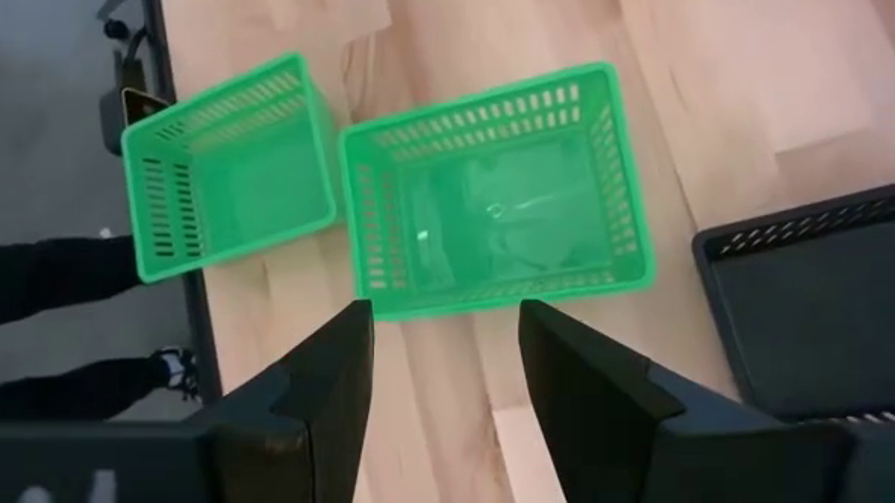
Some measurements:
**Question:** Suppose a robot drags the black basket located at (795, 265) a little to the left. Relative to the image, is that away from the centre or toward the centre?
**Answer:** toward the centre

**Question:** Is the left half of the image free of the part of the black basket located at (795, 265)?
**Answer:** yes

